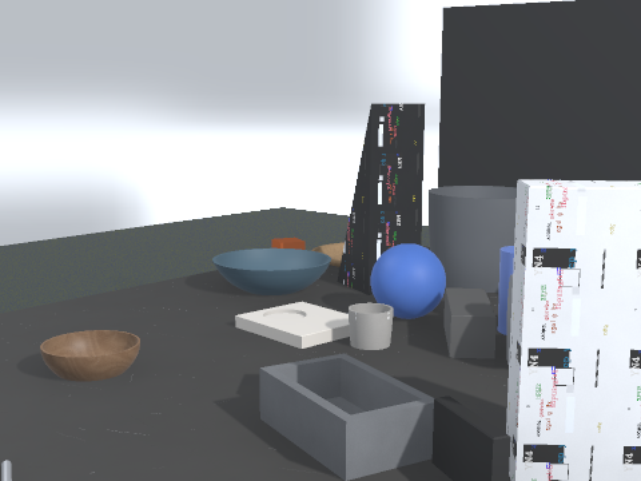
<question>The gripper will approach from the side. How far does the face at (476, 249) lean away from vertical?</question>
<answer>Approximately 6 deg.</answer>
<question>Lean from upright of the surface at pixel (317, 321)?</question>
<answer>Approximately 90 deg.</answer>
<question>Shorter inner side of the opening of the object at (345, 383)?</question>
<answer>Approximately 47 millimetres.</answer>
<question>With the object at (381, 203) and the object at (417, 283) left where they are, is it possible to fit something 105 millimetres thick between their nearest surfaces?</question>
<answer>No.</answer>
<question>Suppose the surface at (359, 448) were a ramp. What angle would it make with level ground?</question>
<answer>Approximately 90 deg.</answer>
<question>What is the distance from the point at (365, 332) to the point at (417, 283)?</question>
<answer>Approximately 85 millimetres.</answer>
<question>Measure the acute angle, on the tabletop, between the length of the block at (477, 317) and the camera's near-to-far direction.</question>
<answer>Approximately 5 deg.</answer>
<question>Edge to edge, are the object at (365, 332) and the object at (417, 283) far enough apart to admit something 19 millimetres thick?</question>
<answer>Yes.</answer>
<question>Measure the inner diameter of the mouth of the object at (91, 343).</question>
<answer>Approximately 65 millimetres.</answer>
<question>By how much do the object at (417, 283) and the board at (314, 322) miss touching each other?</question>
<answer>Approximately 29 millimetres.</answer>
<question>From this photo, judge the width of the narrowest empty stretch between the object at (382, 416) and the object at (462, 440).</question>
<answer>Approximately 6 millimetres.</answer>
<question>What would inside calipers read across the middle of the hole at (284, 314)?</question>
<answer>Approximately 37 millimetres.</answer>
